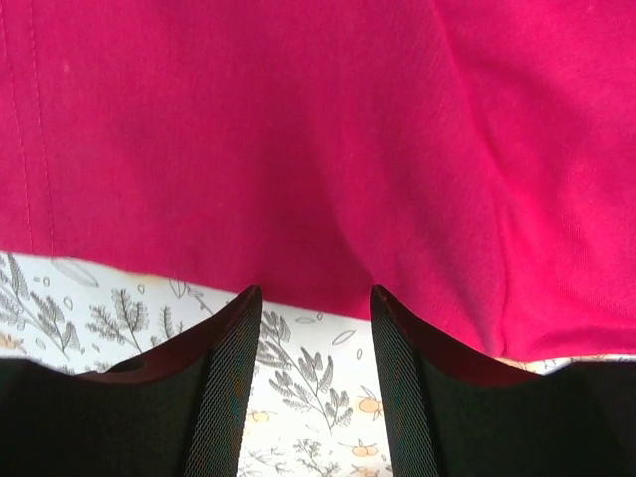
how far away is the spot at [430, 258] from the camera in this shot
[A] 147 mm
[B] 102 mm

[A]

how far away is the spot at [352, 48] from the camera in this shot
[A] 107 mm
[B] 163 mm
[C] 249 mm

[A]

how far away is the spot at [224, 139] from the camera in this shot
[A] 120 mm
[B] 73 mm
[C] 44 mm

[A]

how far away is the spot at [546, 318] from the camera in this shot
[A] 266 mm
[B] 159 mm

[B]

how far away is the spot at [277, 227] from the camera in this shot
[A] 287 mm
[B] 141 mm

[B]

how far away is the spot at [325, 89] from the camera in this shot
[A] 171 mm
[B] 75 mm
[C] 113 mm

[C]

